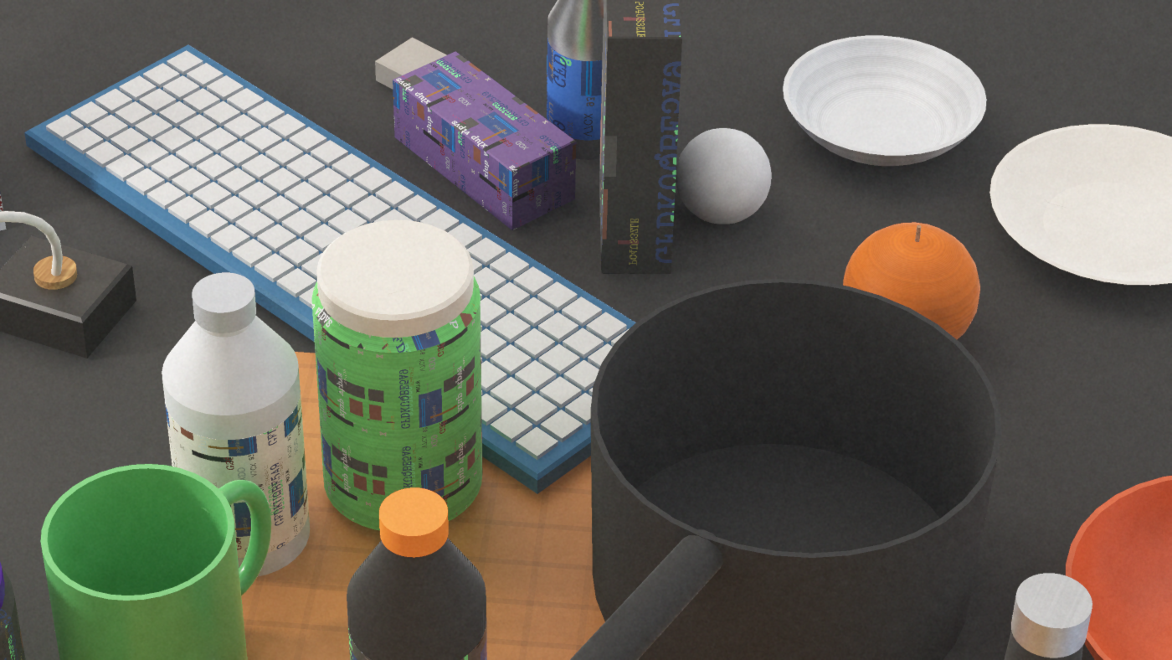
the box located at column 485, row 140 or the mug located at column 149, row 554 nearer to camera the mug
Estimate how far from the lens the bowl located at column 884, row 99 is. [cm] 172 centimeters
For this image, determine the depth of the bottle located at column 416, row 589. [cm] 120 centimeters
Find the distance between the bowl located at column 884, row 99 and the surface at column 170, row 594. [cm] 66 centimeters
